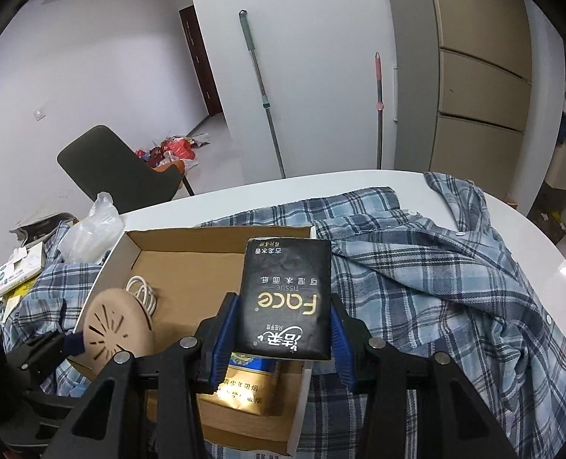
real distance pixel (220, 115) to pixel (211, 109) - 8.8 inches
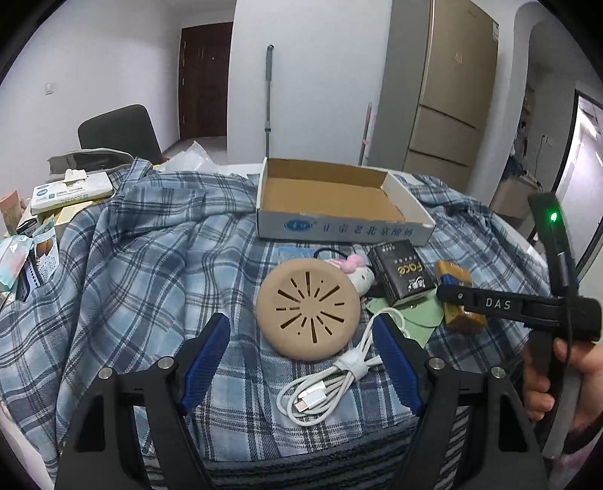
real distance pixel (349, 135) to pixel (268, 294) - 57.8 inches
